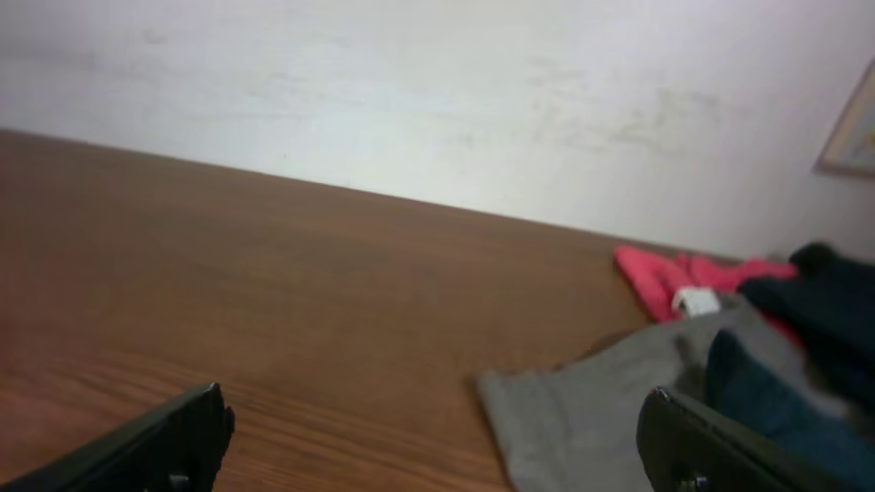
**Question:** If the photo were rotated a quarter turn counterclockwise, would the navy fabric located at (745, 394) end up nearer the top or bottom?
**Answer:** top

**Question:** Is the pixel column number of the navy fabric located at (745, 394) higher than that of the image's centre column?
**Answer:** yes

